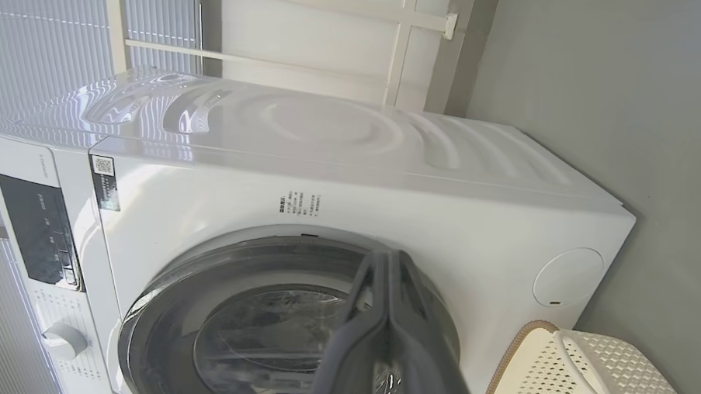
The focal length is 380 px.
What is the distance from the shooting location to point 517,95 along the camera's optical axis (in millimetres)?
893

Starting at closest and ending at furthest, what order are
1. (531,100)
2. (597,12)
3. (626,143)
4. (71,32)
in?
(626,143) < (597,12) < (531,100) < (71,32)

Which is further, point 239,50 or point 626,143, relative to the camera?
point 239,50

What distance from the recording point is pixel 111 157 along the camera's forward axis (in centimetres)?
39.1

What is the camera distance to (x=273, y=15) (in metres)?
1.11

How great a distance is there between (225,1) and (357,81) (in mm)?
432

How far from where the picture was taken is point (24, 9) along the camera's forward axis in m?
0.99

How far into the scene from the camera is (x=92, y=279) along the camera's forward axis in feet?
1.49

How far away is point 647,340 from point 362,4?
1.04m

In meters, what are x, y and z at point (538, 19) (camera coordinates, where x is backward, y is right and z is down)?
(-0.829, 0.424, -0.402)

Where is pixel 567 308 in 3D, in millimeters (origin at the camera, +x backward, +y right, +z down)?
(-524, 312, 161)

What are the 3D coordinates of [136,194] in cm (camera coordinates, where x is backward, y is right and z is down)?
(-40.8, -22.2, -0.2)

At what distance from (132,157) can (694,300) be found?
0.65 meters

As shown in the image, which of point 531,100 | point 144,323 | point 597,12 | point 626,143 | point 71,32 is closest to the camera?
point 144,323

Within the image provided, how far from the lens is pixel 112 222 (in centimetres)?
42.3

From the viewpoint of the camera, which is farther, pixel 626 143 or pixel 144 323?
pixel 626 143

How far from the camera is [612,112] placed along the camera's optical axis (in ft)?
1.91

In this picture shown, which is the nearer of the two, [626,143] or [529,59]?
[626,143]

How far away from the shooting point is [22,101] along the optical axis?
1086mm

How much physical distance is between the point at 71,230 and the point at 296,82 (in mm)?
877

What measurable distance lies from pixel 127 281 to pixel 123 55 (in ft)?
2.48

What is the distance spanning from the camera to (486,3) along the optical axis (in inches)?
40.55

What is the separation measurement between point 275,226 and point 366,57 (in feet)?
2.96
